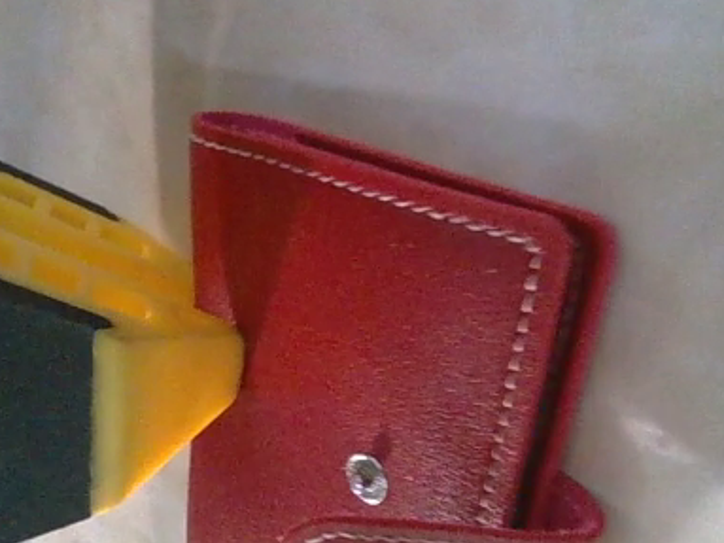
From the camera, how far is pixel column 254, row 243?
5.1 in.

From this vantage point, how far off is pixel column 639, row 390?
4.2 in.

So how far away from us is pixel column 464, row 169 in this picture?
4.6 in.

